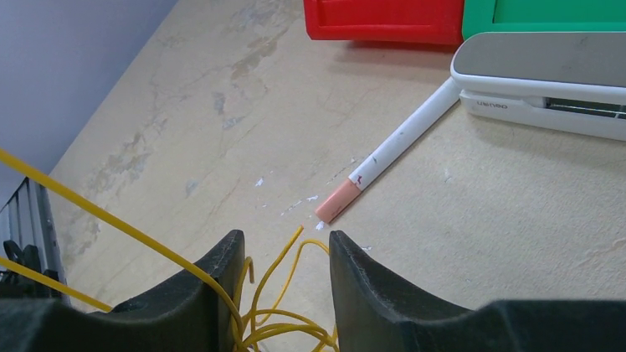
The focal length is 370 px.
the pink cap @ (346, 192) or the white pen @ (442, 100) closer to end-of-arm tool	The pink cap.
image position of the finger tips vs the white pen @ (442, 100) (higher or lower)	Lower.
